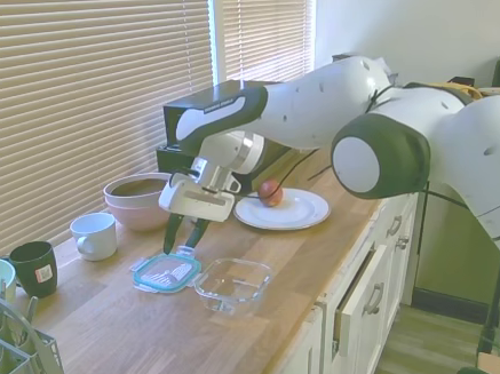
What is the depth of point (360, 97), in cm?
58.9
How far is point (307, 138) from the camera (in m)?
0.682
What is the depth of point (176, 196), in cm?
93.0
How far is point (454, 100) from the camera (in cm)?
55.6
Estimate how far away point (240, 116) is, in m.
0.715
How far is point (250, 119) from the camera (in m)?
0.706
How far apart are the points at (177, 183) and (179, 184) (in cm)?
0.3
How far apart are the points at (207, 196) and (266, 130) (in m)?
0.316
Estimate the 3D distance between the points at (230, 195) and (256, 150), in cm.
18.7
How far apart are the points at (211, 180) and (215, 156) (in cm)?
11.1
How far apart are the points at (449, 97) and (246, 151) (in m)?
0.383
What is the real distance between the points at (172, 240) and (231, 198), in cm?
17.4
